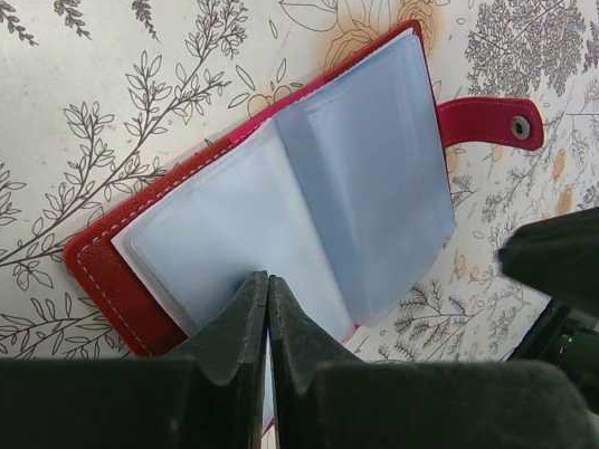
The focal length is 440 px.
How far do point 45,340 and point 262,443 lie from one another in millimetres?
65

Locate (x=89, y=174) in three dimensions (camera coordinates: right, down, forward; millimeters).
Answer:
(-55, -13, 111)

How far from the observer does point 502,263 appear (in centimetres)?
13.0

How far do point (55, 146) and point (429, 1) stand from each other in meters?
0.162

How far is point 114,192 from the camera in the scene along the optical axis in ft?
0.381

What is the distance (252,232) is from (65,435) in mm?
115

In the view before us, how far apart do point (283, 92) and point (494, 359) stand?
253mm

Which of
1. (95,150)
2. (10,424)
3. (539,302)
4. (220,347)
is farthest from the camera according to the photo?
(539,302)

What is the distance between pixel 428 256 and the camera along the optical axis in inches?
8.00

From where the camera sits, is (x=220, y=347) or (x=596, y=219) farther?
(x=596, y=219)

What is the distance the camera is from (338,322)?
0.179 m

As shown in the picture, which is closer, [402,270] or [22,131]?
[22,131]

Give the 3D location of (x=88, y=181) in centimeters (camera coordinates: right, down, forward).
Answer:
(-5.5, -1.1, 11.1)

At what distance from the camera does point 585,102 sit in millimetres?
325

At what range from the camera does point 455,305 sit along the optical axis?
0.255 m

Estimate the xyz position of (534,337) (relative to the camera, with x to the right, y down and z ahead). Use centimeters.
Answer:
(18.2, 8.8, 34.7)

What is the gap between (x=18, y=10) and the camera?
0.310 feet

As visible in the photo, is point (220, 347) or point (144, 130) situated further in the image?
point (144, 130)

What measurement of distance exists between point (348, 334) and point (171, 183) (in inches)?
4.07

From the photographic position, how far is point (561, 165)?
31.9 cm

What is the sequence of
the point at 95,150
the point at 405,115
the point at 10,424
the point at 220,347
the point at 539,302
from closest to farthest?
the point at 10,424, the point at 220,347, the point at 95,150, the point at 405,115, the point at 539,302

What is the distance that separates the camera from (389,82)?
0.550 ft
